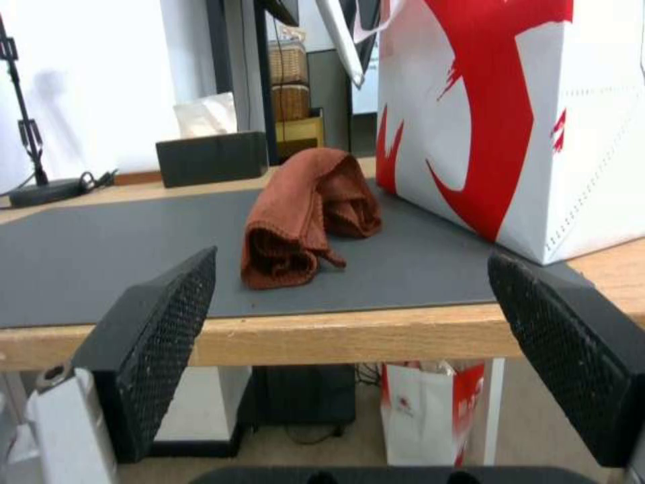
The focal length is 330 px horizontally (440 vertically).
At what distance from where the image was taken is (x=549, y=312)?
8.9cm

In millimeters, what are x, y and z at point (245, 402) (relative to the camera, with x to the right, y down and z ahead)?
(-290, 456, 1243)

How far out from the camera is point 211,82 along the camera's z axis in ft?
3.397

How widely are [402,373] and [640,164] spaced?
2.519 ft

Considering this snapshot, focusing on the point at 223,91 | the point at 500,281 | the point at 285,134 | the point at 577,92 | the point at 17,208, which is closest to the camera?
the point at 500,281

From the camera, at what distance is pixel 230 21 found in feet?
3.608

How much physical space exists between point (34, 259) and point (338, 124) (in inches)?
97.24

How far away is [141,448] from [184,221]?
1.423 ft

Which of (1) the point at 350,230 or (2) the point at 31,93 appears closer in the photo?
(1) the point at 350,230

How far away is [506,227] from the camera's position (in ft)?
0.917

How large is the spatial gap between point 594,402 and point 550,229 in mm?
213

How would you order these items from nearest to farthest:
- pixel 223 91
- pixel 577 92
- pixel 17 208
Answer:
pixel 577 92
pixel 17 208
pixel 223 91

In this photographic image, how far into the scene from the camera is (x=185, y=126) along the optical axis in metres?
0.726

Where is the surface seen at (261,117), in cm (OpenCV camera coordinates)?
(-24.5, -38.0, 133.0)

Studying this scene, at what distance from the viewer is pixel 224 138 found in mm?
717

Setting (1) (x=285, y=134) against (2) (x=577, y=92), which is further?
(1) (x=285, y=134)

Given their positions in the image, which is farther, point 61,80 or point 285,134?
point 285,134

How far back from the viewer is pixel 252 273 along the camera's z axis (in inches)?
10.62

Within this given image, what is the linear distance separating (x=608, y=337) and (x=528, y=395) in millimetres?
1418

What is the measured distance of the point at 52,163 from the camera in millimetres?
906

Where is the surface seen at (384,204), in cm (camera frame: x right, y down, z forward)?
(8.6, -4.0, 45.1)

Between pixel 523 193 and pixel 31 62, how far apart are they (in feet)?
3.675

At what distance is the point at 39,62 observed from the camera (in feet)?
2.750
